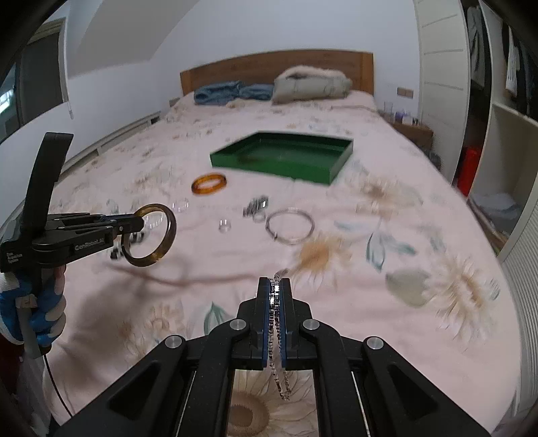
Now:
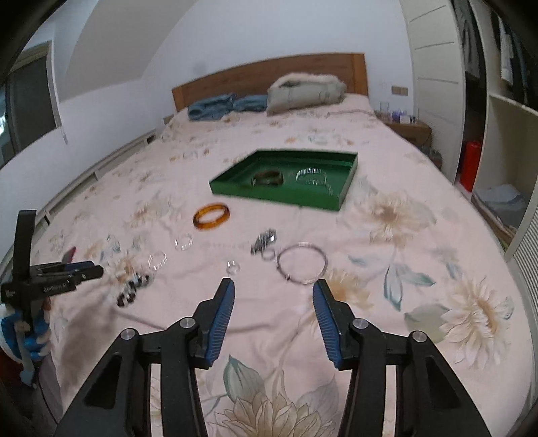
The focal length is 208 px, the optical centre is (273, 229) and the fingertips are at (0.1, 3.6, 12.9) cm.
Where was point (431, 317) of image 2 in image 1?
[413, 281]
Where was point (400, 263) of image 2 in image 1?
[385, 232]
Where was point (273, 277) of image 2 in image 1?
[262, 235]
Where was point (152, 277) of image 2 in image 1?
[147, 234]
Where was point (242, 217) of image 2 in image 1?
[238, 185]
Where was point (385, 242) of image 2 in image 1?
[371, 214]
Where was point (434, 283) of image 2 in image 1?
[417, 253]
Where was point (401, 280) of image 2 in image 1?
[385, 246]
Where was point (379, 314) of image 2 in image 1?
[360, 272]
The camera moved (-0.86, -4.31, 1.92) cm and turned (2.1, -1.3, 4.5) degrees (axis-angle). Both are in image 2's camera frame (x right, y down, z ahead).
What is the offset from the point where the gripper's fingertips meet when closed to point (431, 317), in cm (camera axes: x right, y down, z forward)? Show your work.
In image 1: (413, 281)
Lens distortion: too large to triangulate
Depth by eye ≈ 16.3 cm
Right of the camera ≈ 17.2 cm
Down from the camera ≈ 9.6 cm
Offset = (right, down, depth) - fingertips = (17.2, 9.6, 16.3) - (0.1, 3.6, 12.9) = (17.1, 6.0, 3.4) cm
Between the fingers? no
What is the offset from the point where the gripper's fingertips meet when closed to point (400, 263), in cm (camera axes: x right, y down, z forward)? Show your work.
In image 1: (385, 232)
Lens distortion: too large to triangulate
Depth by eye ≈ 23.2 cm
Right of the camera ≈ 16.6 cm
Down from the camera ≈ 4.5 cm
Offset = (right, down, depth) - fingertips = (16.6, 4.5, 23.2) - (0.1, 3.6, 12.9) = (16.5, 0.9, 10.3) cm
Between the fingers? no
